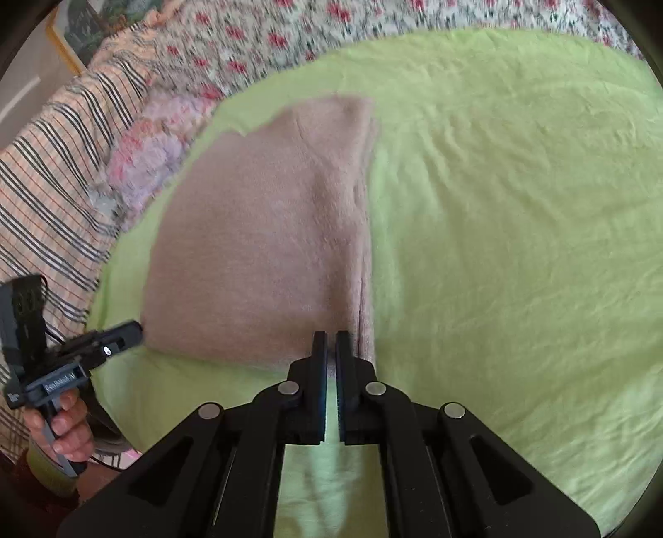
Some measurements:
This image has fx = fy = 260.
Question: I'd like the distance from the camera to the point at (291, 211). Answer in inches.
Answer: ~6.5 inches

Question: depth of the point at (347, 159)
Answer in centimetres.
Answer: ~16.6 centimetres

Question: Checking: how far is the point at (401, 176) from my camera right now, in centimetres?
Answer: ~20.1 centimetres

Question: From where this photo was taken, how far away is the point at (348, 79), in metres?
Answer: ~0.326 metres

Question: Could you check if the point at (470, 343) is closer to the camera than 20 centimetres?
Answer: yes

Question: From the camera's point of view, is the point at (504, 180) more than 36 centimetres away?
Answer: no

